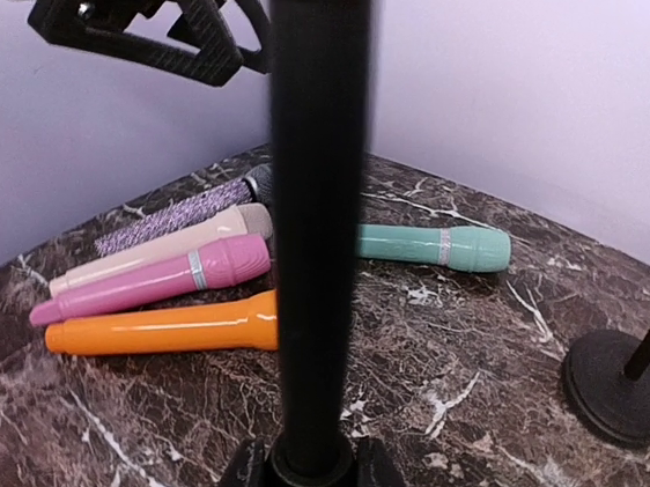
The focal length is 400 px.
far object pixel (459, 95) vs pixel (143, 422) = pixel (459, 95)
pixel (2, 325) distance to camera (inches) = 11.8
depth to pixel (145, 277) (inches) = 12.7
